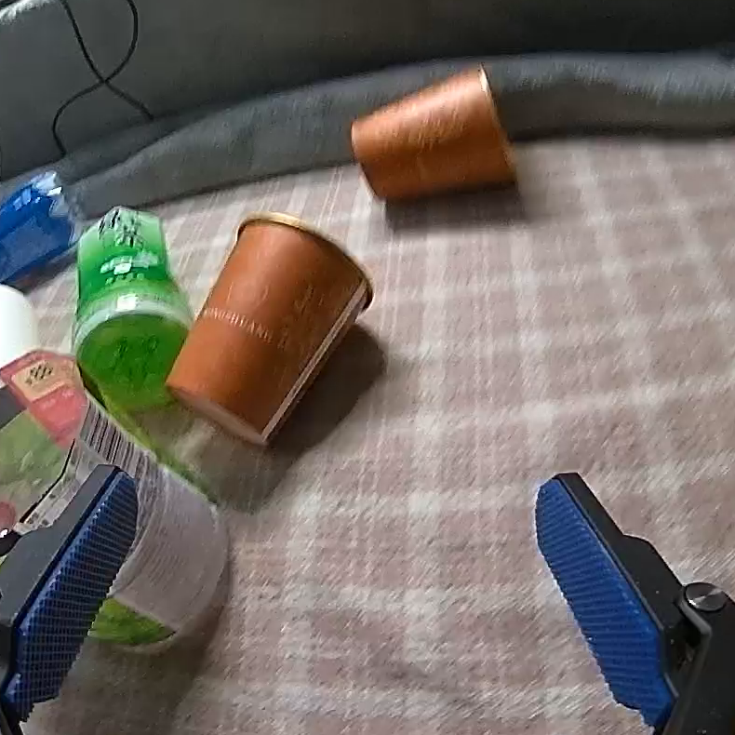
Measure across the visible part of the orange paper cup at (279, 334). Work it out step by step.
Real span ≈ 5.6 cm
Endpoints: (210, 293), (324, 361)
Apparent span = √((324 − 210)² + (361 − 293)²) = 133 px
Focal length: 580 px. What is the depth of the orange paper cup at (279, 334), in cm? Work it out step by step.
Depth = focal length × real span ÷ apparent span = 580 × 5.6 ÷ 133 = 24.4 cm
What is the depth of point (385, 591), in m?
0.19
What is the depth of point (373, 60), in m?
0.38
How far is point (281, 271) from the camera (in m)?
0.24
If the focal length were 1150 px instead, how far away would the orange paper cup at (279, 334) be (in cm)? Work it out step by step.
Depth = focal length × real span ÷ apparent span = 1150 × 5.6 ÷ 133 = 48.4 cm
